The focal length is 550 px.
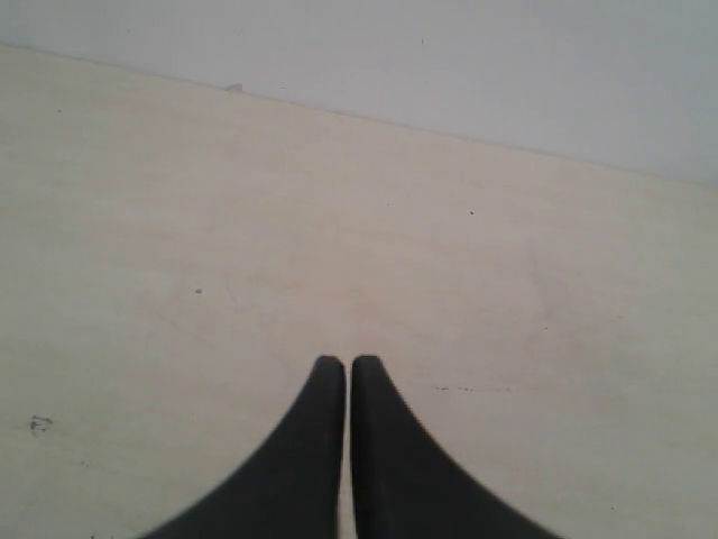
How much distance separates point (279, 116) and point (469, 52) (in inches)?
8.75

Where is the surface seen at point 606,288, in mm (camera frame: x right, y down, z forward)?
(212, 35, 474)

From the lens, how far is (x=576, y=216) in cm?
55.9

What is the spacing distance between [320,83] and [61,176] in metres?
0.304

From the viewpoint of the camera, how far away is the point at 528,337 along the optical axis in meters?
0.409

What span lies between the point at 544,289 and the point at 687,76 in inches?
12.15

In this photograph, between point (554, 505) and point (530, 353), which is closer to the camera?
point (554, 505)

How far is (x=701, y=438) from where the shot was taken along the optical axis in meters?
0.365

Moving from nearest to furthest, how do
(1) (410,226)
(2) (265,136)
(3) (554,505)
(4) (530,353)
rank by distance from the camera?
(3) (554,505)
(4) (530,353)
(1) (410,226)
(2) (265,136)

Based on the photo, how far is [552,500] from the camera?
1.025 ft

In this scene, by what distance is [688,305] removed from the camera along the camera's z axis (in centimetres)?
47.3

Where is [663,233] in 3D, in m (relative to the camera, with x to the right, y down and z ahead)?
(0.308, -0.014, 0.563)

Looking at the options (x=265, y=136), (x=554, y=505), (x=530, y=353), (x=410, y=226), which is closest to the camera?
(x=554, y=505)

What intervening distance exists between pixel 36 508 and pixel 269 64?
0.515 meters

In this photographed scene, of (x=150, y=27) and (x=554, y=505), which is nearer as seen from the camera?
(x=554, y=505)

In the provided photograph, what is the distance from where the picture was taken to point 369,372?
107mm

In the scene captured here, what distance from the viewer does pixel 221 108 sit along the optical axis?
633mm

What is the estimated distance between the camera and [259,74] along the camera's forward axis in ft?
2.161

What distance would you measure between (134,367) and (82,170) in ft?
0.767

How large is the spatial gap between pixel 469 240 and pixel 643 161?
29.0 centimetres

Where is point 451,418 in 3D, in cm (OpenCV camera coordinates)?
(5.8, 10.6, 34.2)

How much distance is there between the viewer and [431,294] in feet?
1.407

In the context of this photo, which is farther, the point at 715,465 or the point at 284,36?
the point at 284,36
